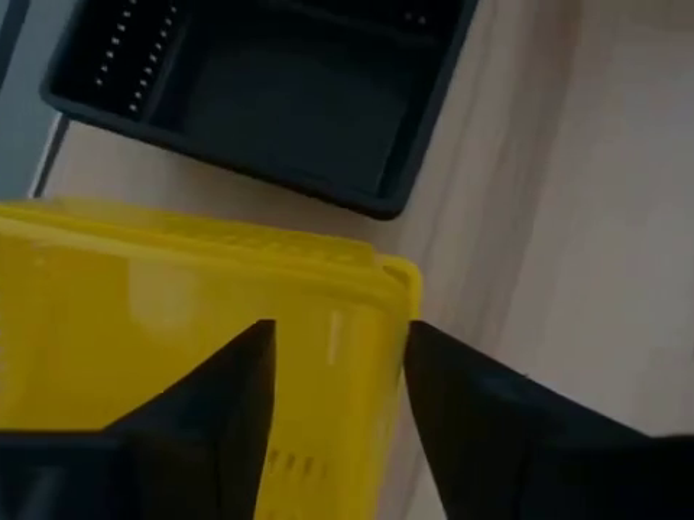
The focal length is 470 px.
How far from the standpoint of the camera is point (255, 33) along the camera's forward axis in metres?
0.274

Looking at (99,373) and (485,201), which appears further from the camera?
(485,201)

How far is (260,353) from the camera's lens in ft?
0.277

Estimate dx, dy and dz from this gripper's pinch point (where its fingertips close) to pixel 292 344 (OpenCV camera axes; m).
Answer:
(-0.022, 0.014, 0.077)

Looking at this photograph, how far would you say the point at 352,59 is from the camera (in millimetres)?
270

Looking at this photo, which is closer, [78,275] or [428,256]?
[78,275]

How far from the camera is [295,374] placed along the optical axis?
190 mm

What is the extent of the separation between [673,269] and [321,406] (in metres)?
0.198

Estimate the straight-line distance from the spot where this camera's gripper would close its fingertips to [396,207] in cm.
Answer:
7.0

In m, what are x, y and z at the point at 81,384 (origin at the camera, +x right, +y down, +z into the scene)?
(-0.107, 0.051, 0.179)

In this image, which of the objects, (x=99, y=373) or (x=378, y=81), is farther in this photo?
(x=378, y=81)

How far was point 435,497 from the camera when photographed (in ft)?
0.811

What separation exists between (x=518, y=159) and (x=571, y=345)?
10.4 centimetres

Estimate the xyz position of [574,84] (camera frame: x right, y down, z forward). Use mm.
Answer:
(126, -98, 271)

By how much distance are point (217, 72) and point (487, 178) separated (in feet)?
0.550

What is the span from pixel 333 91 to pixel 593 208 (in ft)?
0.511

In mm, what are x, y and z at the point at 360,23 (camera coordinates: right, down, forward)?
(7, -135, 269)

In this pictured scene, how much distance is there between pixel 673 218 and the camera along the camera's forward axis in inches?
10.21

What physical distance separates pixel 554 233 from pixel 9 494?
26.8 centimetres

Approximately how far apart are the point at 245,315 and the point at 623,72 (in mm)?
245

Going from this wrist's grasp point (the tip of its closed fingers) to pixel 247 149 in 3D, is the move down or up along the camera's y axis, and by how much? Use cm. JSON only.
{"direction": "up", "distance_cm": 8.3}

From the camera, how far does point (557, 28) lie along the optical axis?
27.7 centimetres

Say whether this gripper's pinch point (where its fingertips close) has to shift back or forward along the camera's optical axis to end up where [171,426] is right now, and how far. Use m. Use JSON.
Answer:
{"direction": "back", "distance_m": 0.052}

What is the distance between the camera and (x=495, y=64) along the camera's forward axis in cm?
27.6

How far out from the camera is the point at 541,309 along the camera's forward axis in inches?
10.11
